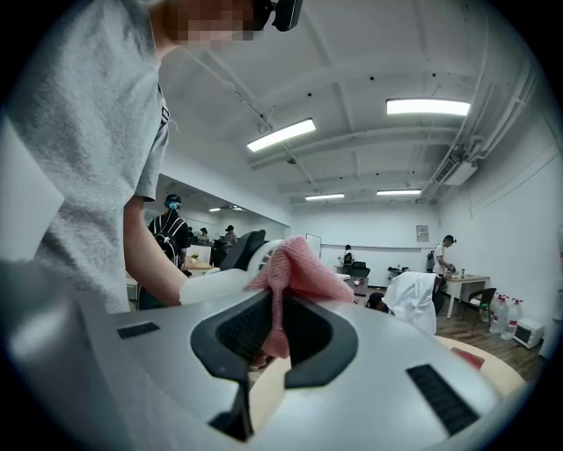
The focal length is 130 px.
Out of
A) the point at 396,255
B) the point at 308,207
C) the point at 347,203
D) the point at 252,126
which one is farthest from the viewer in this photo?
the point at 308,207

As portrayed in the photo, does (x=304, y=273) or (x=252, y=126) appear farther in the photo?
(x=252, y=126)

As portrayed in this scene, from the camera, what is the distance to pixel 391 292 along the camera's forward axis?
3.013 feet

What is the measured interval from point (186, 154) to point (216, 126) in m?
0.953

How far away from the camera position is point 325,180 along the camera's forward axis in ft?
13.089

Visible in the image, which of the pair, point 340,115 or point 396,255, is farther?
point 396,255

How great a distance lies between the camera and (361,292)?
4.677 ft

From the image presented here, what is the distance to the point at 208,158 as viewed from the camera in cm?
293.4

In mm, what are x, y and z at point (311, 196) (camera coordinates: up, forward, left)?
(923, 4505, -1064)

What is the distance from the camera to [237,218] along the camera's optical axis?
528.3 centimetres

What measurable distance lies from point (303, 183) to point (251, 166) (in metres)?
1.807

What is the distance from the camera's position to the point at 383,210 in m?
4.045

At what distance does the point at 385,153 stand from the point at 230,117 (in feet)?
11.792

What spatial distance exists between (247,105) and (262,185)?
9.104ft

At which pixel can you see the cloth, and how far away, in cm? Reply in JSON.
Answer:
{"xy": [297, 271], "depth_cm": 10.4}

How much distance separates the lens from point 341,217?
4.802 m

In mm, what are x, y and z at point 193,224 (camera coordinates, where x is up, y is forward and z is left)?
(-28, 4419, 3274)

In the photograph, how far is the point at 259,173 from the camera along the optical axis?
13.592 feet

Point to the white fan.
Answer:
(220, 284)
